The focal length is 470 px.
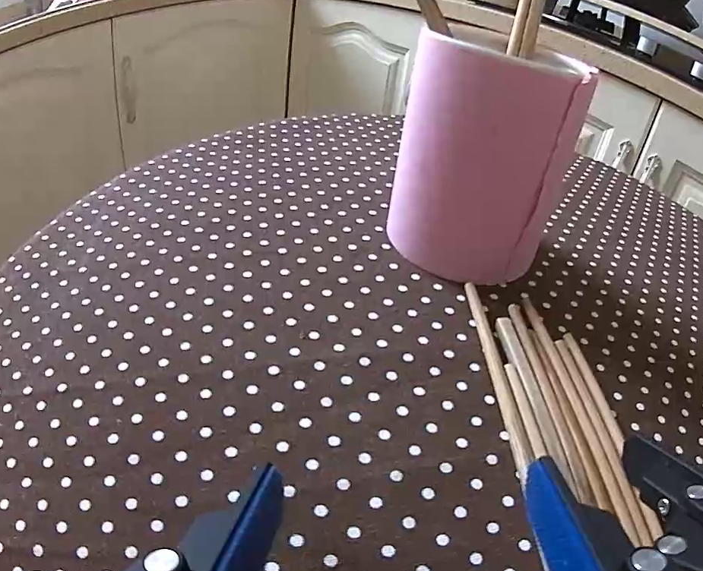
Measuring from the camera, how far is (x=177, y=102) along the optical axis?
899 mm

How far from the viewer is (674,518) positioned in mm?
92

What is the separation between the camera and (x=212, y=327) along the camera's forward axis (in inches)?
7.37

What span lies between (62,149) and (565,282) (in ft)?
2.942

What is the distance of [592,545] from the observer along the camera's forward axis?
7.0 cm

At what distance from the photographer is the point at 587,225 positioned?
28.8cm

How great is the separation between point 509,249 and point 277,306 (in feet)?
0.356

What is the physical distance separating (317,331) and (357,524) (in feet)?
0.272

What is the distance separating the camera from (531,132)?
169mm

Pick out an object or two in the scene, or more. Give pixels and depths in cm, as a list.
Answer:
- round worktop (171, 373): 16.7 cm
- pink cylindrical holder (486, 161): 18.1 cm

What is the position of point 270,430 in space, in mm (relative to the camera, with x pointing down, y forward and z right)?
(49, 153, -28)

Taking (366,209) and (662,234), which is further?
(662,234)

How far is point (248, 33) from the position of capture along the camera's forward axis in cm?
92.2

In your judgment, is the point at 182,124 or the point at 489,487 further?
the point at 182,124

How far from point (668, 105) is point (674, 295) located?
18.65 inches

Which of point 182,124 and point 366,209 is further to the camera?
point 182,124

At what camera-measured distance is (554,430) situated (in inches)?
6.16

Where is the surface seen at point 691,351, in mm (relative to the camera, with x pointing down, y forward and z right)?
(30, 200, 181)
